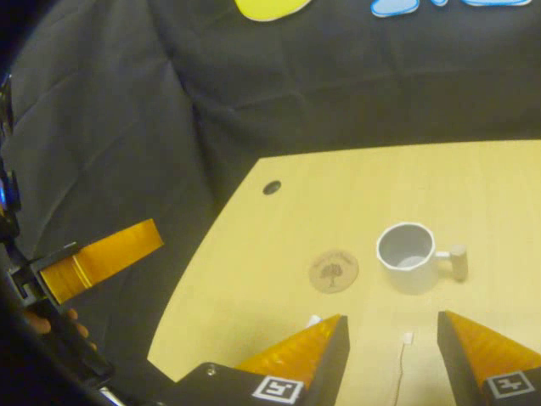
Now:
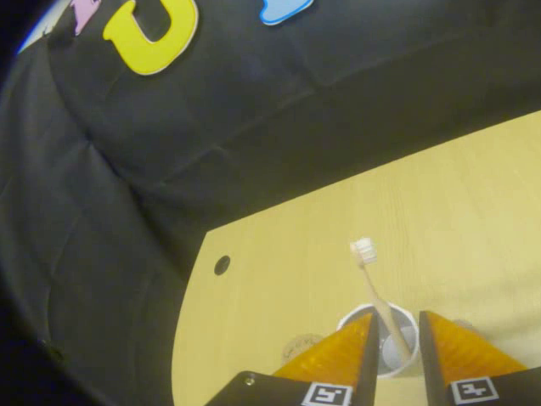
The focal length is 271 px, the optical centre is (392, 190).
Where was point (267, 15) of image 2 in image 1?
[376, 7]
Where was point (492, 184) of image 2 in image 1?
[499, 180]
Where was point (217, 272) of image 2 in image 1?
[266, 192]
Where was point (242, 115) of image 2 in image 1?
[329, 76]
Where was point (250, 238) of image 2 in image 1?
[302, 171]
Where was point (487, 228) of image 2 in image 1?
[485, 207]
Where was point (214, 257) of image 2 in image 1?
[265, 180]
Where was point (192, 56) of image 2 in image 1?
[301, 18]
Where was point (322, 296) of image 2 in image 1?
[354, 224]
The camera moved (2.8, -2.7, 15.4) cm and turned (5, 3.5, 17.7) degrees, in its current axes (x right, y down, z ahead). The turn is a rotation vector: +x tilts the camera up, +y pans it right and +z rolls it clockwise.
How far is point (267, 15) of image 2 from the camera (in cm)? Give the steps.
Same point in image 1: (376, 7)
Lens distortion: too large to triangulate
Depth ≈ 34.3 cm
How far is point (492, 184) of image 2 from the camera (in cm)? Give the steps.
Same point in image 1: (499, 180)
Lens distortion: too large to triangulate
Depth ≈ 38.8 cm
